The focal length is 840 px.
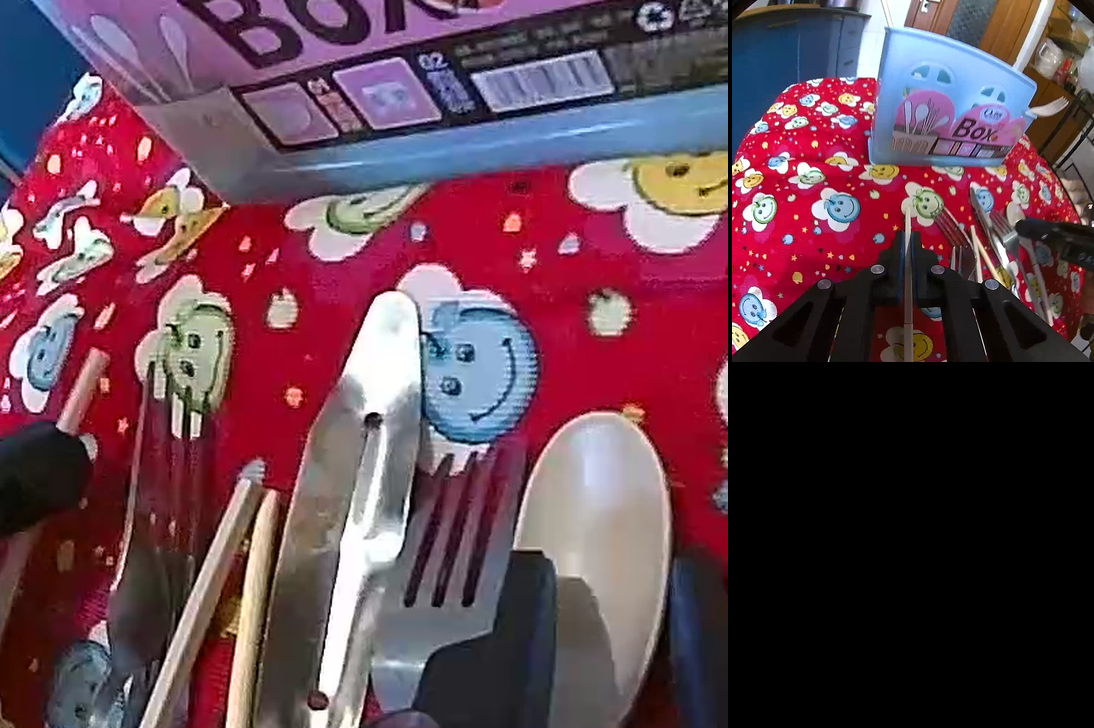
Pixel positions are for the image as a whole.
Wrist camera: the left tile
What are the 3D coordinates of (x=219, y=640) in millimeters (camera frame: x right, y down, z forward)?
(-31, 54, 161)

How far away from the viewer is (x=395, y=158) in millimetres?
187

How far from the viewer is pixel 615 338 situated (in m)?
0.139

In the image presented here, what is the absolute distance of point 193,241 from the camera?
226 millimetres

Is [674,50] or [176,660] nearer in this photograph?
[674,50]

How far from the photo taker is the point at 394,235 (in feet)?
0.576

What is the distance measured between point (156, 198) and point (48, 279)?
50 mm

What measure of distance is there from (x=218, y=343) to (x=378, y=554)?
0.238 feet

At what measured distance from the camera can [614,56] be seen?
5.48 inches

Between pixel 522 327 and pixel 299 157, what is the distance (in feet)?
0.267

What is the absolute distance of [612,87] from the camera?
14.6 centimetres

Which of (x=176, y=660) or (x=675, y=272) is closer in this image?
(x=675, y=272)

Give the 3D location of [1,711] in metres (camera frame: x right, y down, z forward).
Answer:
(-0.102, 0.088, 0.195)

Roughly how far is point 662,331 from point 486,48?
0.206 ft

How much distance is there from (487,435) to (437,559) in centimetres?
2.6

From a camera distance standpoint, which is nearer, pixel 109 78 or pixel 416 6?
pixel 416 6

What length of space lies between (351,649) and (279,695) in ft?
0.058

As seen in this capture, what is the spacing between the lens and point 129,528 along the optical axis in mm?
179

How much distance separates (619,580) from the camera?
0.117 m

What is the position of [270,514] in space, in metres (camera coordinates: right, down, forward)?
(-0.020, 0.029, 0.166)

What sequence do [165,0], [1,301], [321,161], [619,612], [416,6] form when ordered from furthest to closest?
1. [1,301]
2. [321,161]
3. [165,0]
4. [416,6]
5. [619,612]

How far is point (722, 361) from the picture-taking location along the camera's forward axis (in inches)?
4.91

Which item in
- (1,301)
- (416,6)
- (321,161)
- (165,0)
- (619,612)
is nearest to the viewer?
(619,612)
